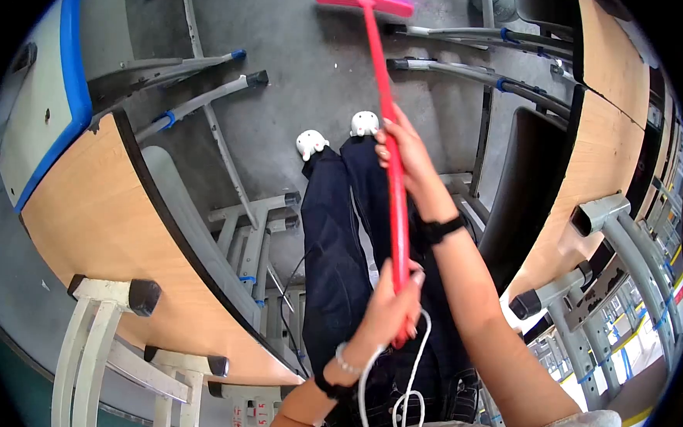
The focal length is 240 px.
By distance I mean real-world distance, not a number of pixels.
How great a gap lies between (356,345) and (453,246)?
0.591 ft

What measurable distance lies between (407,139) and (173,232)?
0.311 meters

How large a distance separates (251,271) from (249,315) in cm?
25.6

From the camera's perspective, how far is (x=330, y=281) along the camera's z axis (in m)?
0.511

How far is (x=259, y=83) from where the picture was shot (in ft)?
2.311

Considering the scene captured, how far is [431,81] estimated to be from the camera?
0.782 metres

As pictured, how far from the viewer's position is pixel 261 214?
0.918 m

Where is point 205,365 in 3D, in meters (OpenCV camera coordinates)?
(-0.289, 0.317, 0.370)

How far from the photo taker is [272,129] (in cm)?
84.1

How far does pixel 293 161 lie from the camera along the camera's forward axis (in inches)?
36.66

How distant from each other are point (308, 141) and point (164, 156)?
0.596m

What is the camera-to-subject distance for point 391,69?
2.394 feet

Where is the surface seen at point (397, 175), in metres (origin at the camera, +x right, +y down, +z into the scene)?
(0.077, -0.053, 0.323)

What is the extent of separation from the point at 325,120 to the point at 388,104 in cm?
54.0

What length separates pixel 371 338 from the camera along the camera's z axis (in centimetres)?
25.4

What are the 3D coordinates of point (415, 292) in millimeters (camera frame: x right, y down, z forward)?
(91, 96, 272)

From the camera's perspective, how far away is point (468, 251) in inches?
11.11
